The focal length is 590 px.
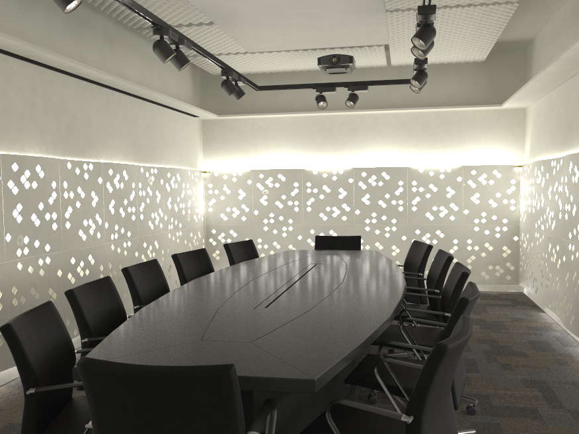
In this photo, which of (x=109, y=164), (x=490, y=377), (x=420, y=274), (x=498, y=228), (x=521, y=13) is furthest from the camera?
(x=498, y=228)

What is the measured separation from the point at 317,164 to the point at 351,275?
11.5ft

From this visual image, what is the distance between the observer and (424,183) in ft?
21.4

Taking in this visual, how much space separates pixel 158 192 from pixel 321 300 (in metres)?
3.38

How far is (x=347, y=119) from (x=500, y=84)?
171 cm

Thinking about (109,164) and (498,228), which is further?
(498,228)

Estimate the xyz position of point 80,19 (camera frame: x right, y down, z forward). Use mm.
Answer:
(-1588, -1499, 4485)

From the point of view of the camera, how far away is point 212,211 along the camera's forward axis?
7002mm

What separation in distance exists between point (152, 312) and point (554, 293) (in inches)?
145

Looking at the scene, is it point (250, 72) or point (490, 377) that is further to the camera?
point (250, 72)

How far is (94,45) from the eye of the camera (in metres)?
4.68

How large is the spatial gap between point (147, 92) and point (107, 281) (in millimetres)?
2584

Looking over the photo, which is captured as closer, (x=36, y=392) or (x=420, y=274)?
(x=36, y=392)

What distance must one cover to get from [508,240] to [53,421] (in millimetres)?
5412

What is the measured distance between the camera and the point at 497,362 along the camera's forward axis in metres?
3.91

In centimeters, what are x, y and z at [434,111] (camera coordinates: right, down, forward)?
(163, -118, 659)

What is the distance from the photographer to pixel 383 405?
315cm

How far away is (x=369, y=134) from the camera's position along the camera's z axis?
674 cm

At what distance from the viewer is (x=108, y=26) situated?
491cm

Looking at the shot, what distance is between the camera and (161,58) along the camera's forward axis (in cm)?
322

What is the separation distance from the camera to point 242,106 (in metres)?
7.02

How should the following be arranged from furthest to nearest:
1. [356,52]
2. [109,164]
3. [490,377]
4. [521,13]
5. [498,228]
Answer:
[498,228]
[356,52]
[521,13]
[109,164]
[490,377]

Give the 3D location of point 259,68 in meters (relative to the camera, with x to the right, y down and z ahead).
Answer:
(-0.33, -1.62, 6.41)
